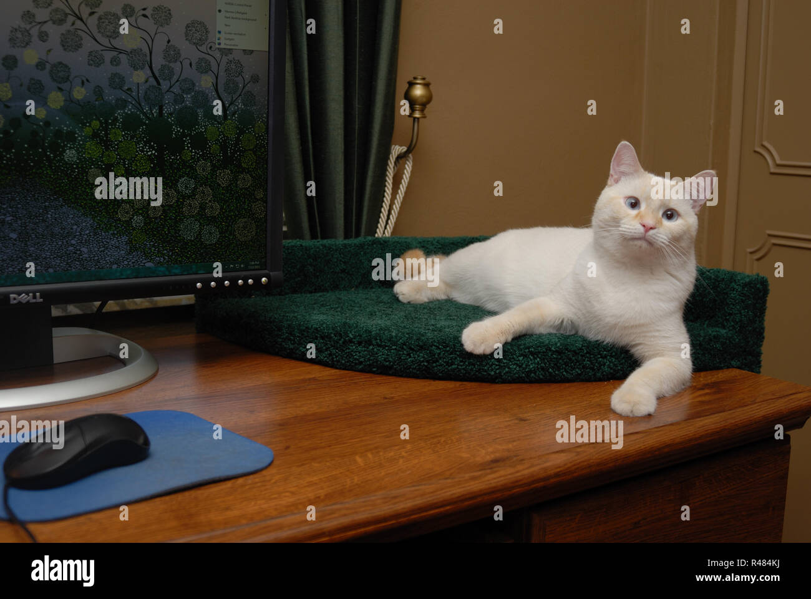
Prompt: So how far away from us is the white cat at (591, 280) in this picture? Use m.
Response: approx. 1.432 m

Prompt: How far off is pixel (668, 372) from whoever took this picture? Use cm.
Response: approx. 133.7 cm

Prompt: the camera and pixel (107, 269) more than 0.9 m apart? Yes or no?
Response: yes

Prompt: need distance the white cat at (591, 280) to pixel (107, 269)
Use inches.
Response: approx. 23.7 in

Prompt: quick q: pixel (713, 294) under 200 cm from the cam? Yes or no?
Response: yes

